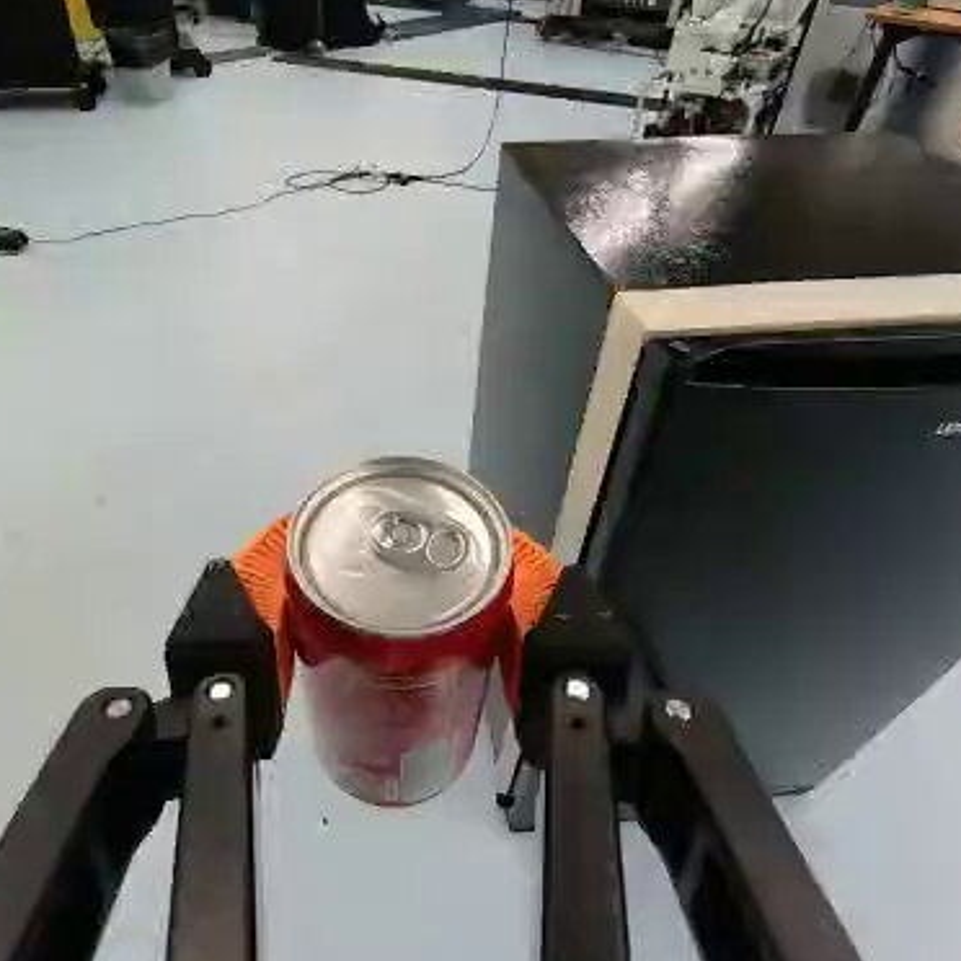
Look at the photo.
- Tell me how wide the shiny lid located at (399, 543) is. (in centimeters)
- Best guess: 6.0 centimeters.
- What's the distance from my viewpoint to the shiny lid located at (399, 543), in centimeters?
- That's 16.9 centimeters.
